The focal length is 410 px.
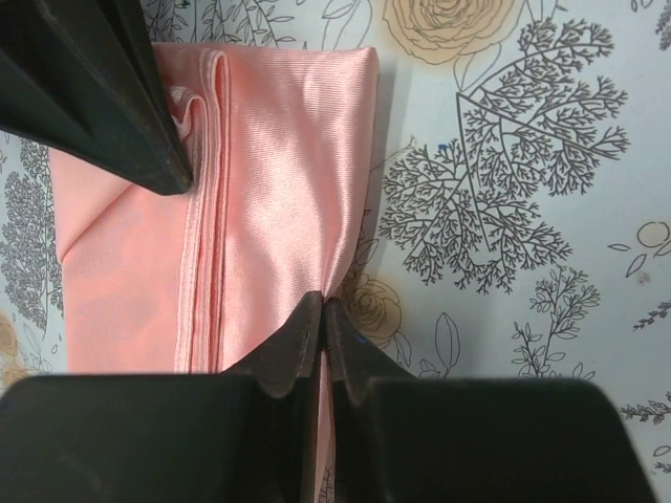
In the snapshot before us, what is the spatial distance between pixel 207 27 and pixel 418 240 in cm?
11.2

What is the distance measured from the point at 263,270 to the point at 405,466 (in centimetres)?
13.5

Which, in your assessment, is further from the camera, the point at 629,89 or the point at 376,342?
the point at 376,342

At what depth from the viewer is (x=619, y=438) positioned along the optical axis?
0.031m

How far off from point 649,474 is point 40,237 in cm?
26.4

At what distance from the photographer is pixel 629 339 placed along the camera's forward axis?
12.1cm

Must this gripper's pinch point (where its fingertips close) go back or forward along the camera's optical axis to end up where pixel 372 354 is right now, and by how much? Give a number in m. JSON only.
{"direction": "back", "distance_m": 0.060}

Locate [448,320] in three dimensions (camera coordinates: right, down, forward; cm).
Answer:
(4.2, 2.2, 14.2)

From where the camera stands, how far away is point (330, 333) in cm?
11.6

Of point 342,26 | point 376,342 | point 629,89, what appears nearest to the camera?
point 629,89

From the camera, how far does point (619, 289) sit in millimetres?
120

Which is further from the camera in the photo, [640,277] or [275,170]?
[275,170]

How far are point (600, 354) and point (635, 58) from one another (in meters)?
0.085

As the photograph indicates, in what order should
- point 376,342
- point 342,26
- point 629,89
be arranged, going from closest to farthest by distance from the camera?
point 629,89 → point 342,26 → point 376,342

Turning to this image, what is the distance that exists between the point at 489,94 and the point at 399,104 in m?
0.027

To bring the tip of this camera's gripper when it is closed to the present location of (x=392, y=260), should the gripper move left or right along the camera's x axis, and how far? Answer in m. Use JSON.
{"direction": "right", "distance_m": 0.024}

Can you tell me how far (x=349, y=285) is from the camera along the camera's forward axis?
154 mm

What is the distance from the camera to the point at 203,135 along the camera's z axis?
0.516 feet

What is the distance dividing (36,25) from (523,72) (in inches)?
5.45

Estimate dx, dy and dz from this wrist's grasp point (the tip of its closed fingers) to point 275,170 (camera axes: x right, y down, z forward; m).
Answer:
(-0.018, -0.049, 0.002)

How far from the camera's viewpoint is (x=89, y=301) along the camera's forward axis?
199mm

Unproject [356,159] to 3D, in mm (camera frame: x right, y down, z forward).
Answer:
(10, -32, 136)

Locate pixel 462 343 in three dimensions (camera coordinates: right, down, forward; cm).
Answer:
(4.7, 3.0, 14.2)

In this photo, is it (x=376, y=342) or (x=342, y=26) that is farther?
(x=376, y=342)

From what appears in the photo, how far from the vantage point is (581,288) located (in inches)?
4.86

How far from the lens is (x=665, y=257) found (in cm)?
11.3

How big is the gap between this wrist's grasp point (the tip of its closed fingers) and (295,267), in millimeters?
19
